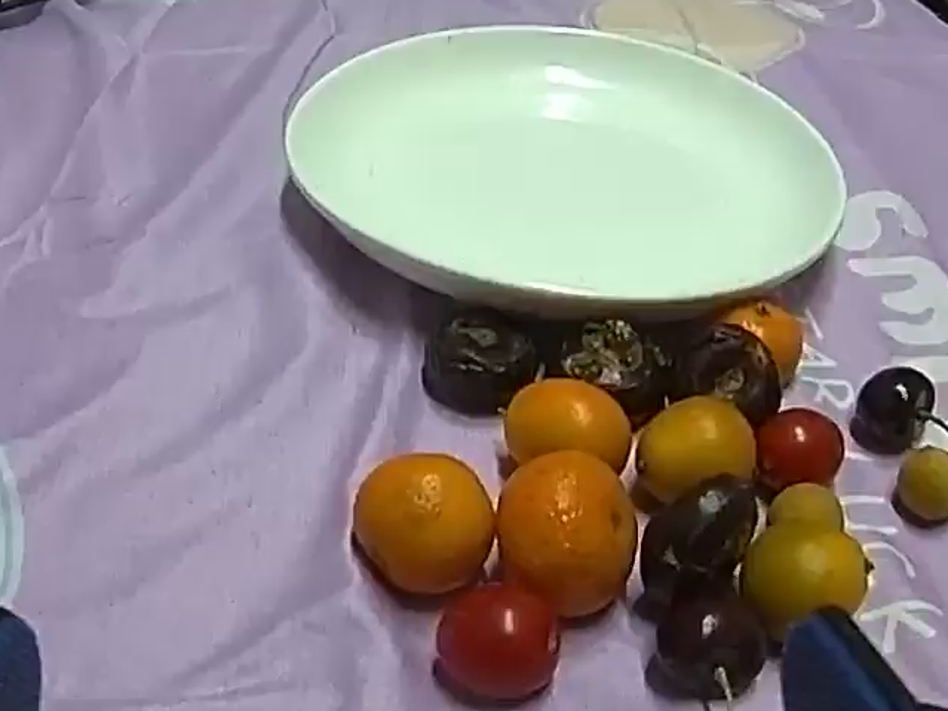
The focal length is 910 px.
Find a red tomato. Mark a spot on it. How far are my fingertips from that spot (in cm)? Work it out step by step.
Where the fingertips would meet: pixel (405, 588), depth ≈ 13.1 cm
Red tomato: pixel (500, 639), depth ≈ 22.2 cm
Forward = object depth − fingertip depth = 22.2 − 13.1 = 9.1 cm
Right of the fingertips ≈ 2.4 cm
Down from the fingertips ≈ 3.8 cm
Distance = √(forward² + right² + down²) = √(9.1² + 2.4² + 3.8²) = 10.1 cm
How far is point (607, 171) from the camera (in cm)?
43.1
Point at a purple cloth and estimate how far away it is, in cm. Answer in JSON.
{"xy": [31, 337], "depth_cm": 34.3}
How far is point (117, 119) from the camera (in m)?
0.489
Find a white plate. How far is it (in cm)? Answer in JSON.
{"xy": [542, 169], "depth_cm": 43.2}
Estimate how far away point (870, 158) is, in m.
0.456
